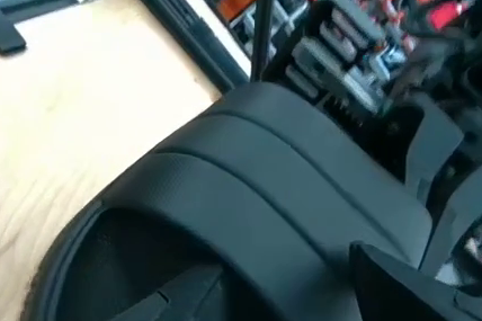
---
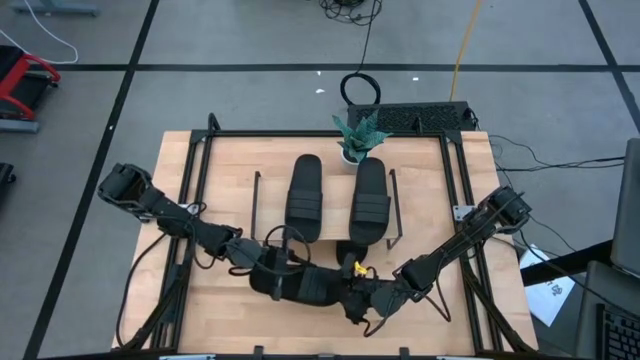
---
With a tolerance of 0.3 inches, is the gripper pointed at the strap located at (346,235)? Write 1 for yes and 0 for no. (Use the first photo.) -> 0
